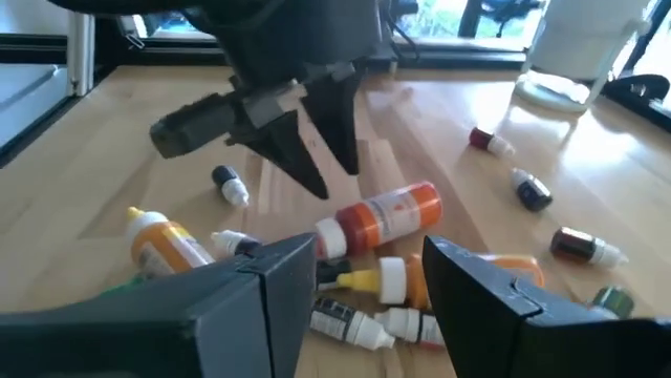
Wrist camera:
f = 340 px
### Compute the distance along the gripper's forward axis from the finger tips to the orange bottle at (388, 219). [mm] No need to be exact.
120 mm.

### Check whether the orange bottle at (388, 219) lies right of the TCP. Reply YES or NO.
YES.

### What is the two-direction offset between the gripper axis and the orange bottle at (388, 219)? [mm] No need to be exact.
22 mm to the right; 48 mm down.

